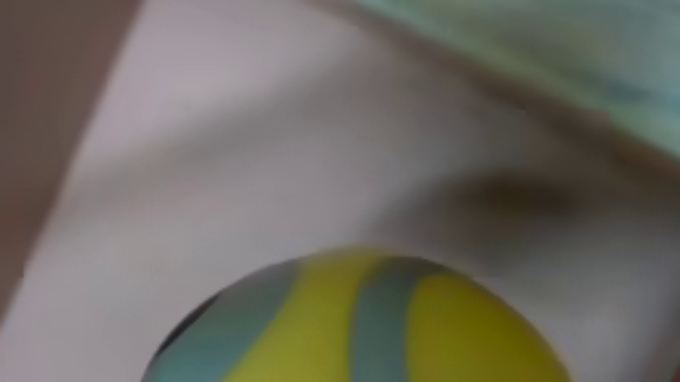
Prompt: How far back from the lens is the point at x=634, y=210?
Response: 16.0 cm

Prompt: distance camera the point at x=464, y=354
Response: 8.3 cm

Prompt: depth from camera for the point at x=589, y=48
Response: 16.2 cm

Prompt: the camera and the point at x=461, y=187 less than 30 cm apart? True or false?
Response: True

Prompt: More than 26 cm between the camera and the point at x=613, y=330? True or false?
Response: False

